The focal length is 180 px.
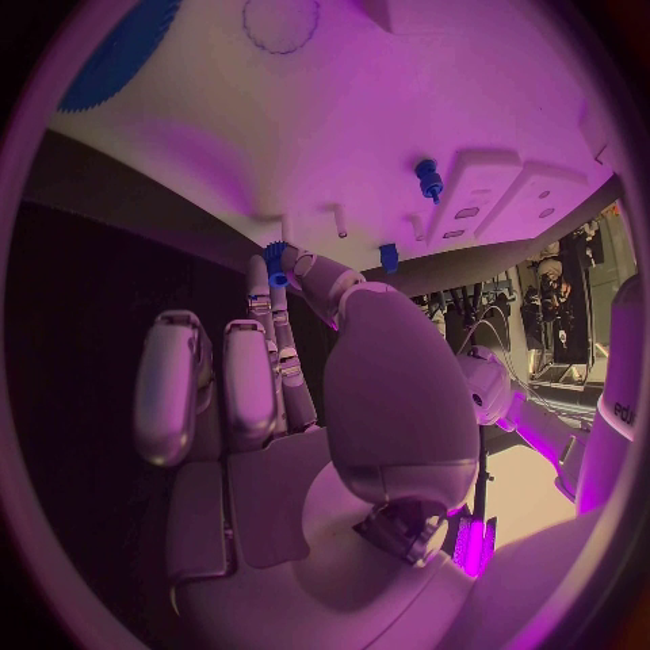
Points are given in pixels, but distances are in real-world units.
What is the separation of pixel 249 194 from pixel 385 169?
8.5 cm

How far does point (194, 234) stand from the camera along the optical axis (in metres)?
0.13

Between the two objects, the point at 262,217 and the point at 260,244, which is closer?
the point at 262,217

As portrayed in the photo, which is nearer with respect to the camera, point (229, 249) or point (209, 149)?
point (209, 149)

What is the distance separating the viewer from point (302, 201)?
0.372 ft

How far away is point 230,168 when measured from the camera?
7.6 cm

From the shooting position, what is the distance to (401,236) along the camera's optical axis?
0.18m

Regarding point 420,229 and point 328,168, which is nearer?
point 328,168

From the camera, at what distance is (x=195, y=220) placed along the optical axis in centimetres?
11.2

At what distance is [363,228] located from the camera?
0.16m

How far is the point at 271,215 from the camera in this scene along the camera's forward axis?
122mm

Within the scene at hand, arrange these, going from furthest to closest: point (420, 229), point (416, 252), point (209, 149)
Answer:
point (416, 252) → point (420, 229) → point (209, 149)

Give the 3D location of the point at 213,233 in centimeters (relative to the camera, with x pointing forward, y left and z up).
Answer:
(13.5, 9.3, 6.4)

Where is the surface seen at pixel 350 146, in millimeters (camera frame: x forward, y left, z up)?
(78, -16, 75)

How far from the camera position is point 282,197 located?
0.11 metres

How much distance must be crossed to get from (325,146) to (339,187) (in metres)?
0.03

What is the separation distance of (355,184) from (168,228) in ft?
0.48

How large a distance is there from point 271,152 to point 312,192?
0.04 meters

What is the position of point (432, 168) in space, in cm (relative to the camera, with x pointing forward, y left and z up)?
(8.5, -7.0, 7.8)

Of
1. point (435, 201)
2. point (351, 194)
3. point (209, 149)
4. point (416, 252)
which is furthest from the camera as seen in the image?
point (416, 252)

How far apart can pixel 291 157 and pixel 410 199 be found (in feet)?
0.32

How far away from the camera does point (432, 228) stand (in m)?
0.15

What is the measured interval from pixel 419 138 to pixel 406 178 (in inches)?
1.17
